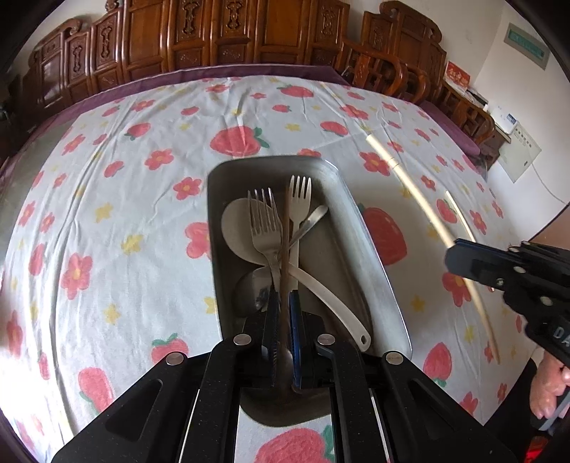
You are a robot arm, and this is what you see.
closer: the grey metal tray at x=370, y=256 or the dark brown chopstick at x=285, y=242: the grey metal tray
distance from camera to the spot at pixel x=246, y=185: 21 centimetres
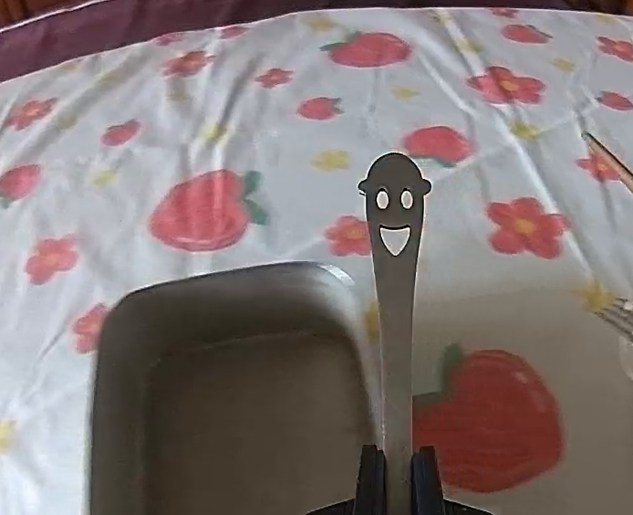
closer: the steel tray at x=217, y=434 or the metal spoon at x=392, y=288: the metal spoon
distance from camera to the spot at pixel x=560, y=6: 83 centimetres
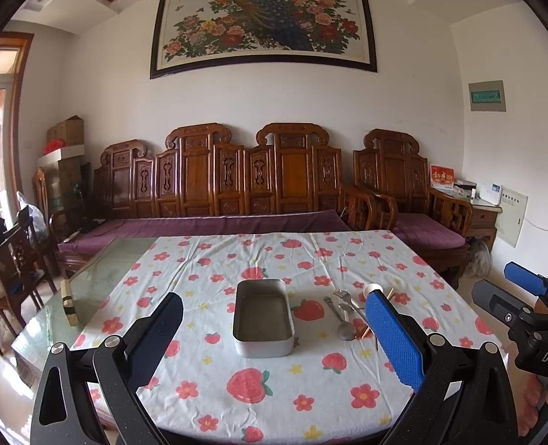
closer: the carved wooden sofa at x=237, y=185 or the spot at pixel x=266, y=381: the spot at pixel x=266, y=381
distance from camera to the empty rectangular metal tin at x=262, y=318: 50 centimetres
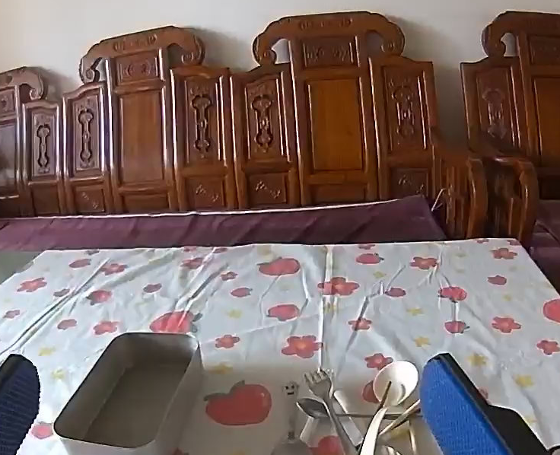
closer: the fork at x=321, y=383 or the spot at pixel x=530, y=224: the fork at x=321, y=383
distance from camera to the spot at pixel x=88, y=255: 101 centimetres
